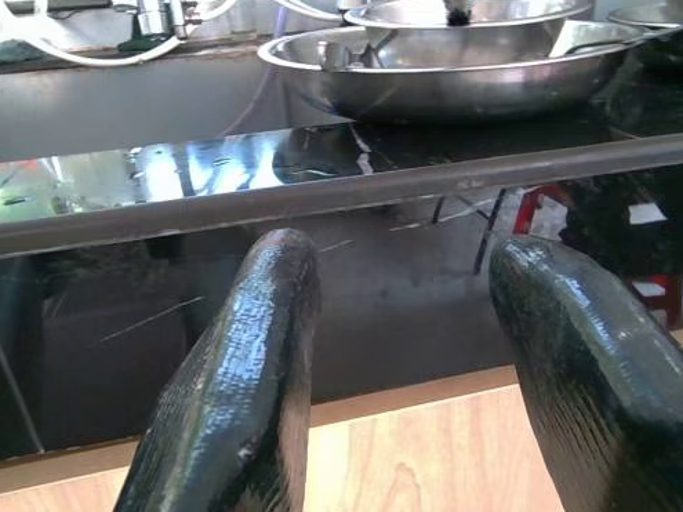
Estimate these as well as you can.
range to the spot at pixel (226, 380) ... 0.061 m
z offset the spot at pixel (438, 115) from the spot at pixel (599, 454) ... 0.177 m
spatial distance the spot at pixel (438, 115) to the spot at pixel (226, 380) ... 0.203 m
